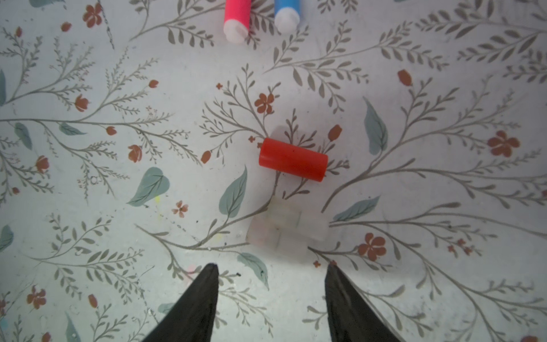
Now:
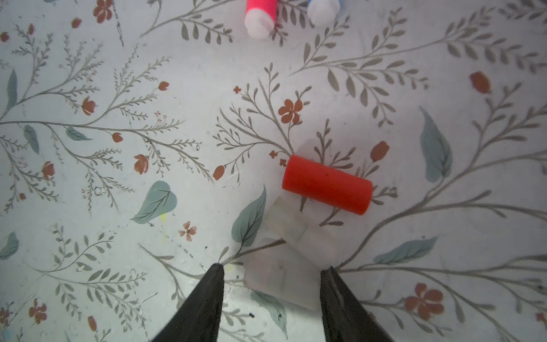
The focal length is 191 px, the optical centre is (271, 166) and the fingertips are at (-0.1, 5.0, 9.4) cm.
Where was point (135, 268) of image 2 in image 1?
[133, 246]
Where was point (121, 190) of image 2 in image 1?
[117, 178]
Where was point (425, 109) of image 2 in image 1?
[367, 99]
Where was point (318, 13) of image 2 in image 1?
[282, 23]
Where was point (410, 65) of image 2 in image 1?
[355, 65]
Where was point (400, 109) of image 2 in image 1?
[348, 99]
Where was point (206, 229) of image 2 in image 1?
[196, 206]
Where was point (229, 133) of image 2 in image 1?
[213, 123]
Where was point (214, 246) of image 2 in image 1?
[205, 220]
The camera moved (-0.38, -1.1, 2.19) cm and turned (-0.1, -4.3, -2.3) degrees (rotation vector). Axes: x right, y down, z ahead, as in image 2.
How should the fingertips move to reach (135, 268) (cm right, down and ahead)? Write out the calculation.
Match in image 1: (133, 246)
Lens distortion: small
Without the rotation = (133, 246) rotated by (0.1, 4.3, 2.3) degrees = (151, 237)
Shift in y = 237 - 268 = -31 px
Pixels from centre = 237 - 166 = 71 px
Depth = (focal length · move down - pixels from centre · move ahead) / shift = (191 · (-1.1) - 71 · 2.19) / (-31) = (-210.1 - 155.49) / (-31) = -365.59 / (-31) = 11.8 cm
Right of the camera ≈ -8.4 cm
Down from the camera ≈ 5.9 cm
From the fingertips = (right, down, depth) - fingertips = (-8.4, 5.9, 11.8) - (-0.1, 5.0, 9.4) = (-8.3, 0.9, 2.4) cm
Would the fingertips close on that exact spot? no
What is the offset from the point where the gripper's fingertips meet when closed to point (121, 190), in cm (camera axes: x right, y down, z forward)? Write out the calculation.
Match in image 1: (117, 178)
Lens distortion: small
Without the rotation = (117, 178) rotated by (0.1, 4.3, 2.3) degrees = (139, 171)
Shift in y = 171 - 190 = -19 px
Pixels from centre = 171 - 166 = 5 px
Depth = (focal length · move down - pixels from centre · move ahead) / shift = (191 · (-1.1) - 5 · 2.19) / (-19) = (-210.1 - 10.95) / (-19) = -221.05 / (-19) = 11.6 cm
Right of the camera = (x - centre x) · depth / focal length = (121 - 271) · 11.6 / 191 = -9.1 cm
Down from the camera = (y - centre y) · depth / focal length = (190 - 166) · 11.6 / 191 = 1.5 cm
From the fingertips = (right, down, depth) - fingertips = (-9.1, 1.5, 11.6) - (-0.1, 5.0, 9.4) = (-9.0, -3.5, 2.2) cm
Would the fingertips close on that exact spot? no
